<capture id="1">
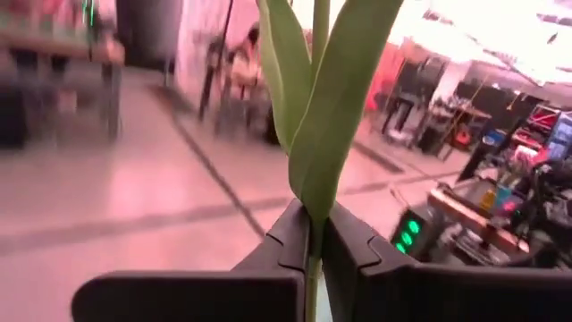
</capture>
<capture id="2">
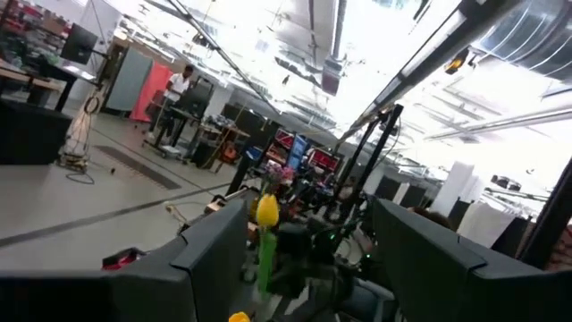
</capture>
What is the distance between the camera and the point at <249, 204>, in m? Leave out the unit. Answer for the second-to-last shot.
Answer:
2.48
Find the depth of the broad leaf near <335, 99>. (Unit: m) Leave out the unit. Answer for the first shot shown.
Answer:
0.08
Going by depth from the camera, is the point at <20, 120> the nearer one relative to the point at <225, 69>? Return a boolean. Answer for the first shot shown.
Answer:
True
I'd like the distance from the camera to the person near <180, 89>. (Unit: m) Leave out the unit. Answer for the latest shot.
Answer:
5.43
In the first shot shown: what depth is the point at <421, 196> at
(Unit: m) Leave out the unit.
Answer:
3.91
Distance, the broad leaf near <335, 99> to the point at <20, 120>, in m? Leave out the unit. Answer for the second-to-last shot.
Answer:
2.87
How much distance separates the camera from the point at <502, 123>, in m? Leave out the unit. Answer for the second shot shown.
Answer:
3.56
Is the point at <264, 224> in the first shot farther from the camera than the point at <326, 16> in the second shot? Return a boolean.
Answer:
False
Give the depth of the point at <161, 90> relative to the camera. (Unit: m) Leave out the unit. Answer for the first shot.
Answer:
4.08
